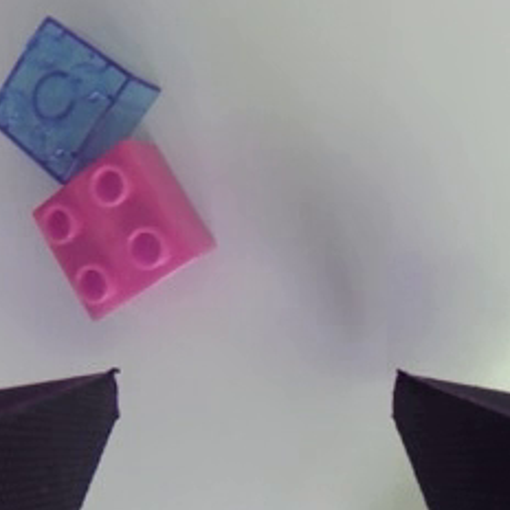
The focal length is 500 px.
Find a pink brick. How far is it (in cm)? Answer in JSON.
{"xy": [122, 227], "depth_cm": 10.7}
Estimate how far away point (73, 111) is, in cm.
10.8
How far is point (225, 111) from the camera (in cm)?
12.1
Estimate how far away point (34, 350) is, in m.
0.139
